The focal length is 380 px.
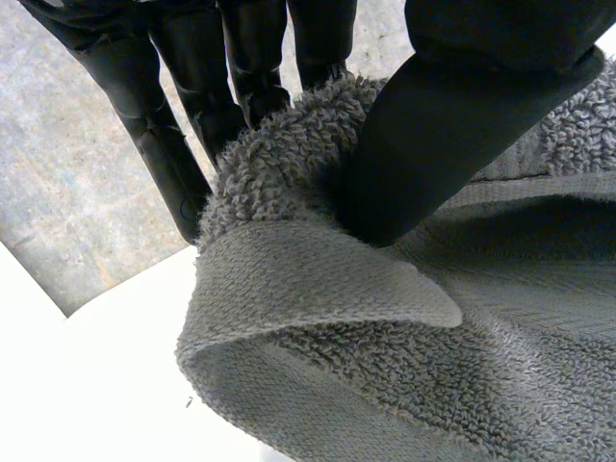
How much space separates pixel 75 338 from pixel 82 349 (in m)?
0.059

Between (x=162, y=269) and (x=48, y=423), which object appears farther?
(x=162, y=269)

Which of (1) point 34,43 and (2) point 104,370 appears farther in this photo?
(1) point 34,43

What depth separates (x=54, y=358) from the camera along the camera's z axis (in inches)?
19.11

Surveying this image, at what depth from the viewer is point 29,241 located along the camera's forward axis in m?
0.590

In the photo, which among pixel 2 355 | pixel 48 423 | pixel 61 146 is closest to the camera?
pixel 48 423

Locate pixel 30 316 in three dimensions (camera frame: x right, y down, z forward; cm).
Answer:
(-40.2, 11.8, 54.0)

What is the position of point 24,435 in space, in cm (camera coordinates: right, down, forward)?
(-26.5, 18.8, 35.0)

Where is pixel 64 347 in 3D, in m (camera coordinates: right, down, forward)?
(-0.325, 0.152, 0.498)

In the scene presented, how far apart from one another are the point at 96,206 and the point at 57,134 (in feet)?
0.390

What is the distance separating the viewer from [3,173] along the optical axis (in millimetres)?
556

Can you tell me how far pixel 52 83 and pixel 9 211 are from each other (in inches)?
8.08

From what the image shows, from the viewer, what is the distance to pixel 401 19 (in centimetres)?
65.2

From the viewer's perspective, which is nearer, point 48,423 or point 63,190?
point 48,423

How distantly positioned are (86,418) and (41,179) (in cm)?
40.3

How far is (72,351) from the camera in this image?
0.477m

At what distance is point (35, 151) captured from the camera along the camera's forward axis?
559 millimetres

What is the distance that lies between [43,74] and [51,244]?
0.256 meters

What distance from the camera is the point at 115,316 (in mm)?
518

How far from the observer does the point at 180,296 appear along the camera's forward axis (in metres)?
0.478

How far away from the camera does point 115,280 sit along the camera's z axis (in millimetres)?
641

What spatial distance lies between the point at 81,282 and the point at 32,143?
0.750 feet

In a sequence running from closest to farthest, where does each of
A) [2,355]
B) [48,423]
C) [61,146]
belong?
1. [48,423]
2. [2,355]
3. [61,146]
